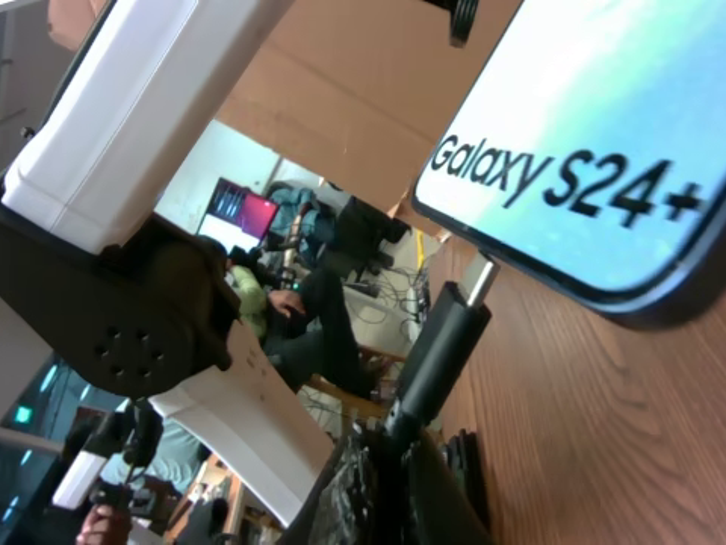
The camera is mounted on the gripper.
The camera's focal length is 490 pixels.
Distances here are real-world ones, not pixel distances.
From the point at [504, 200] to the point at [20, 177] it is 23.8 cm.
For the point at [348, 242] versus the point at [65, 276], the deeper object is the point at [348, 242].
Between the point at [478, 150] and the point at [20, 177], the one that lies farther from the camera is the point at [20, 177].
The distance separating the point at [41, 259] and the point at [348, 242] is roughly 328.9 cm.
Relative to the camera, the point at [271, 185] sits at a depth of 376.6 cm.
